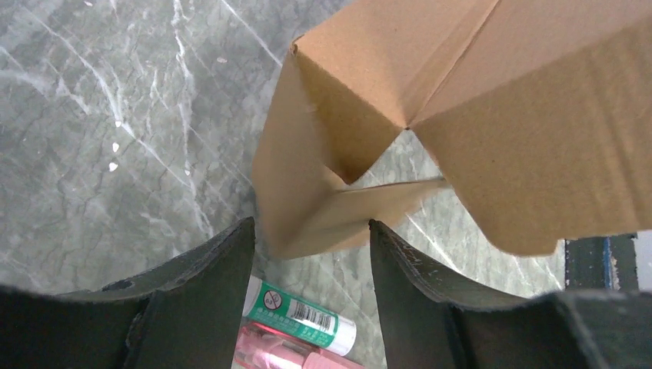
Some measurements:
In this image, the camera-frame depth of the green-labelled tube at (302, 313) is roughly 17.0 centimeters.
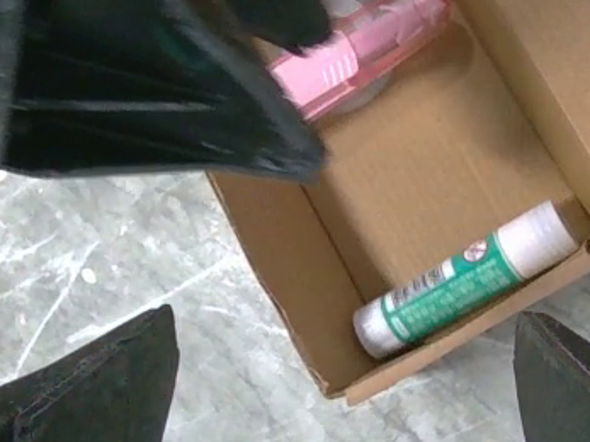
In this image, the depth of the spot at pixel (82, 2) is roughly 14.7 centimeters.
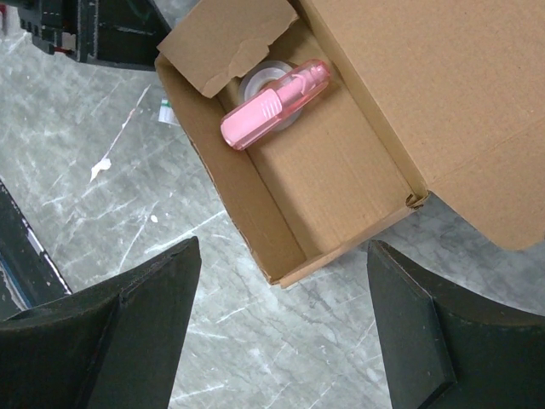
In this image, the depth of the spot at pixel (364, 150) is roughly 24.3 centimeters.
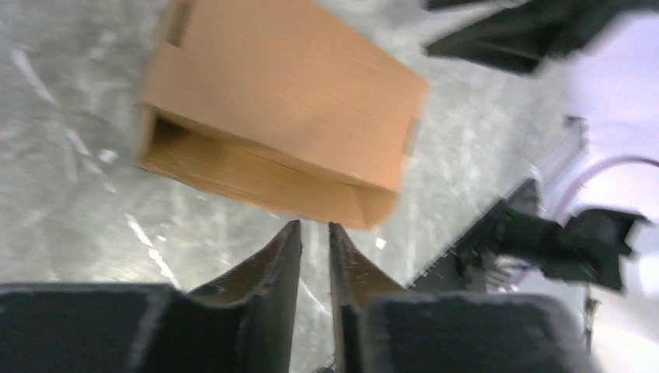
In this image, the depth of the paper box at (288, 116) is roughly 20.1 centimeters.
